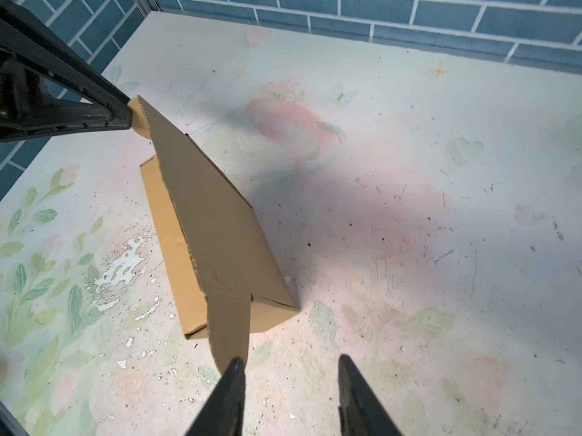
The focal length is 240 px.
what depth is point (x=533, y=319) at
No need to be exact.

Roughly 0.26 metres from the viewpoint.

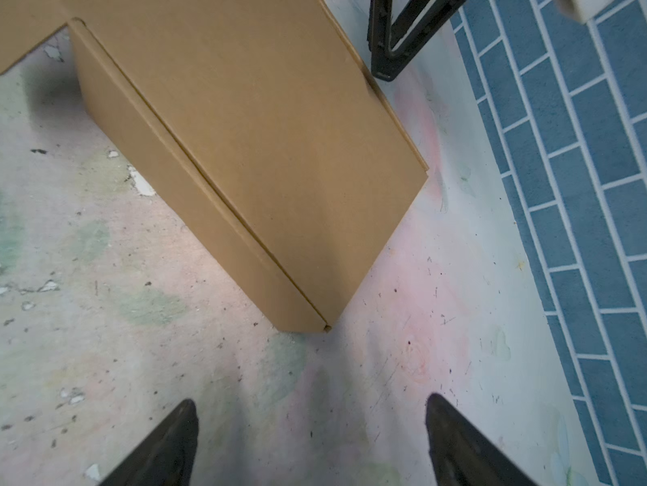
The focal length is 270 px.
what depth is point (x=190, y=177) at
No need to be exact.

Roughly 0.11 metres from the viewpoint.

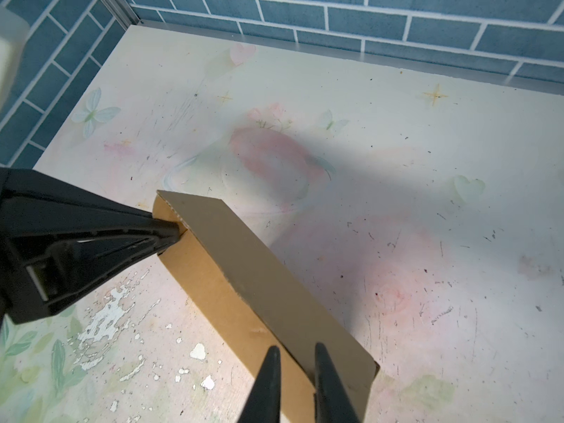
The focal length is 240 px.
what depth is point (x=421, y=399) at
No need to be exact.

Roughly 0.23 metres from the viewpoint.

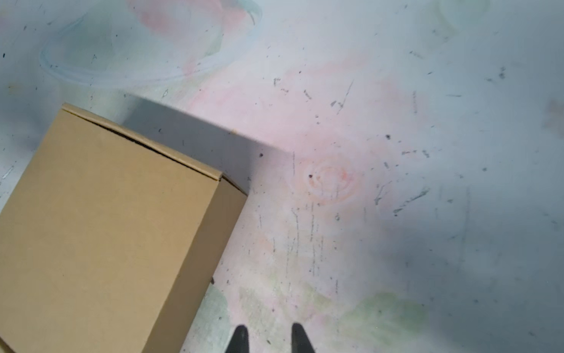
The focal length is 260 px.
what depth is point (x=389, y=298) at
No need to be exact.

Roughly 0.17 metres from the viewpoint.

